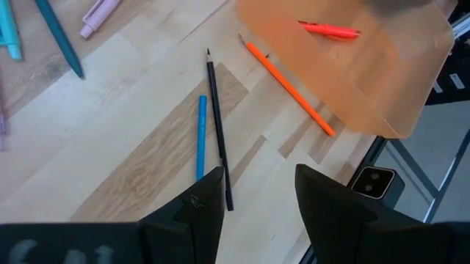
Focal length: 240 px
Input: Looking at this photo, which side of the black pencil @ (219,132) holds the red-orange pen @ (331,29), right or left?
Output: right
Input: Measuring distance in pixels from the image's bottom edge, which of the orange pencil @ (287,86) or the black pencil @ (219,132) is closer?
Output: the black pencil
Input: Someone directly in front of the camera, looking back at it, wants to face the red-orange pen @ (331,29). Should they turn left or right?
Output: left
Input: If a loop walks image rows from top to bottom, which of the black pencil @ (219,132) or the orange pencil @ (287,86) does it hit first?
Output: the orange pencil
